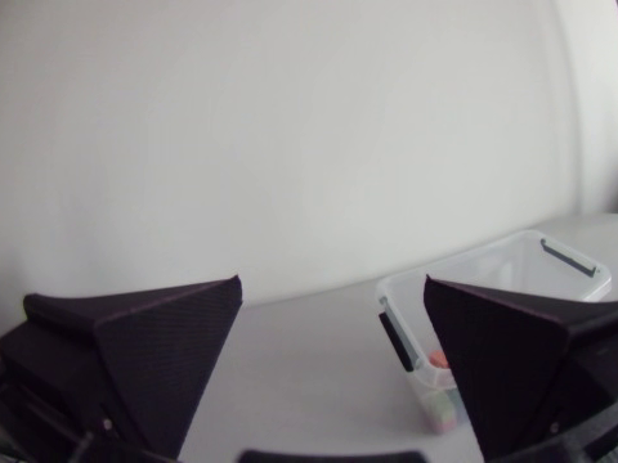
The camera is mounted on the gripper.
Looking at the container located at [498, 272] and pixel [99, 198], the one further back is pixel [99, 198].
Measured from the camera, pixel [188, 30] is 0.494 metres away.
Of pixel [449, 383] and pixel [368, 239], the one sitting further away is pixel [368, 239].
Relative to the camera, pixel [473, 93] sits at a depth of 0.574 metres.
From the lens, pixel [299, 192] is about 0.636 metres away.
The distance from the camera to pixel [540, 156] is 0.638 metres.
